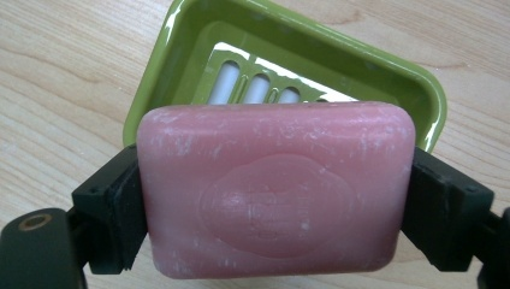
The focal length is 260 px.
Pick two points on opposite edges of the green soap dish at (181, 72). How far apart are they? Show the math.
Real size ~ 12.1 cm
Edge pixels: (144, 72), (434, 78)
Size in the image = sqrt((434 - 144)**2 + (78 - 72)**2) = 290 px
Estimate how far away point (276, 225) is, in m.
0.07
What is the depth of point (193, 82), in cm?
13.6
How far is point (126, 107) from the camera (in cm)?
14.7
